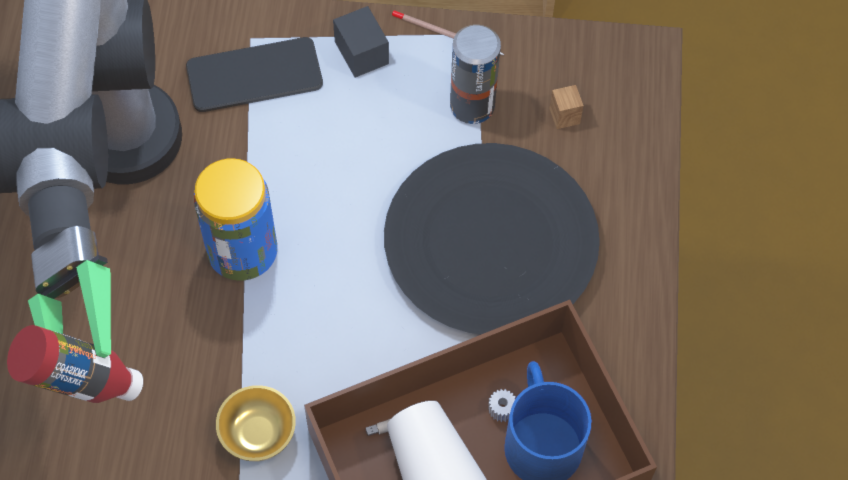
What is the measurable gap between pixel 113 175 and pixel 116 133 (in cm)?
5.7

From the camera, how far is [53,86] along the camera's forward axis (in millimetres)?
1510

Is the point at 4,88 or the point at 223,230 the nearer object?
the point at 223,230

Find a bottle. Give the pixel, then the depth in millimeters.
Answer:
[70,367], 1389 millimeters

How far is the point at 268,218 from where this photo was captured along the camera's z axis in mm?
1631

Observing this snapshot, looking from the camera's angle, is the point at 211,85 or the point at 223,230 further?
the point at 211,85

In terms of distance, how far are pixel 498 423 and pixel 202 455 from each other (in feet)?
1.029

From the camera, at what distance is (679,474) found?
8.398ft

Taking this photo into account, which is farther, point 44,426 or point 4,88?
point 4,88

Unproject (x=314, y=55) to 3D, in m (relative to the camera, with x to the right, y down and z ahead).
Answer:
(-0.130, -0.220, 1.837)

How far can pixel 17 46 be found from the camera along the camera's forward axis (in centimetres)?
185.0

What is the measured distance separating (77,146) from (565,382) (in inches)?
22.36

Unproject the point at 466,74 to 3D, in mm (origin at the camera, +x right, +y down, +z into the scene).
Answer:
(47, -184, 1710)

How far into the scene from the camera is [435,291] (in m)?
1.696

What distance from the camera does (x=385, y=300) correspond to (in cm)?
170.2

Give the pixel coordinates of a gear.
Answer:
(499, 400)

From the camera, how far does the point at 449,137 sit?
1797 millimetres

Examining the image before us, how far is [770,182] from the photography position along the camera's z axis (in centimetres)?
281.3

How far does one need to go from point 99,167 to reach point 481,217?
43.9cm
